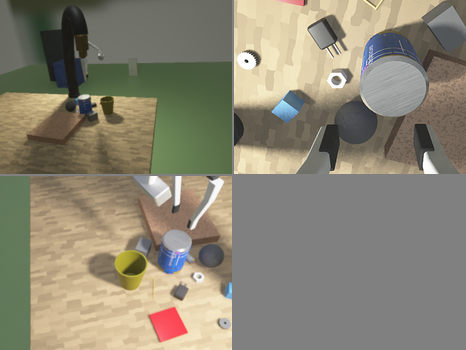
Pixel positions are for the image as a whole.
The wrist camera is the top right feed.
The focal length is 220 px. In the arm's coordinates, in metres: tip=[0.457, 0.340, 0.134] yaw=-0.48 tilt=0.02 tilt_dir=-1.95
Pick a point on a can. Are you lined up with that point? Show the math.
Can: at (392, 75)
Spot straight below the gripper: (375, 68)
Error right in the image ~ 0.017 m
Error up in the image ~ -0.009 m
Image right, in the arm's axes = (cos(yaw), sin(yaw)) = (cos(-0.48), sin(-0.48)) = (0.887, -0.462)
Image up, in the arm's axes = (-sin(yaw), cos(yaw)) = (0.462, 0.887)
Move = error right * image right + error up * image up = 0.017 * (0.887, -0.462) + (-0.009) * (0.462, 0.887) = (0.011, -0.016) m
New position = tip + move = (0.457, 0.340) + (0.011, -0.016) = (0.468, 0.324) m
Length of the move = sqrt(0.011**2 + (-0.016)**2) = 0.019 m
Lined up (within 0.02 m)? 0.019 < 0.02, so yes
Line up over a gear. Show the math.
Gear: at (248, 60)
Spot straight below the gripper: (375, 68)
Error right in the image ~ -0.188 m
Error up in the image ~ -0.028 m, ignoring height (the point only appears above the landing spot because of the viewpoint)
Image right, in the arm's axes = (cos(yaw), sin(yaw)) = (cos(-0.48), sin(-0.48)) = (0.887, -0.462)
Image up, in the arm's axes = (-sin(yaw), cos(yaw)) = (0.462, 0.887)
Move = error right * image right + error up * image up = -0.188 * (0.887, -0.462) + (-0.028) * (0.462, 0.887) = (-0.180, 0.062) m
New position = tip + move = (0.457, 0.340) + (-0.180, 0.062) = (0.277, 0.402) m
Length of the move = sqrt((-0.180)**2 + 0.062**2) = 0.190 m
Already lined up (within 0.02 m)? 0.190 >= 0.02, so no
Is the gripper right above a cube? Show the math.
Cube: at (288, 106)
Spot straight below the gripper: (375, 68)
Error right in the image ~ -0.133 m
Error up in the image ~ -0.096 m
Image right, in the arm's axes = (cos(yaw), sin(yaw)) = (cos(-0.48), sin(-0.48)) = (0.887, -0.462)
Image up, in the arm's axes = (-sin(yaw), cos(yaw)) = (0.462, 0.887)
Move = error right * image right + error up * image up = -0.133 * (0.887, -0.462) + (-0.096) * (0.462, 0.887) = (-0.162, -0.024) m
New position = tip + move = (0.457, 0.340) + (-0.162, -0.024) = (0.295, 0.316) m
Length of the move = sqrt((-0.162)**2 + (-0.024)**2) = 0.164 m
Lined up (within 0.02 m)? 0.164 >= 0.02, so no
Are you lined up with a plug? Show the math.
Plug: at (323, 35)
Spot straight below the gripper: (375, 68)
Error right in the image ~ -0.069 m
Error up in the image ~ 0.010 m
Image right, in the arm's axes = (cos(yaw), sin(yaw)) = (cos(-0.48), sin(-0.48)) = (0.887, -0.462)
Image up, in the arm's axes = (-sin(yaw), cos(yaw)) = (0.462, 0.887)
Move = error right * image right + error up * image up = -0.069 * (0.887, -0.462) + 0.010 * (0.462, 0.887) = (-0.057, 0.041) m
New position = tip + move = (0.457, 0.340) + (-0.057, 0.041) = (0.400, 0.381) m
Length of the move = sqrt((-0.057)**2 + 0.041**2) = 0.070 m
Lined up (within 0.02 m)? 0.070 >= 0.02, so no
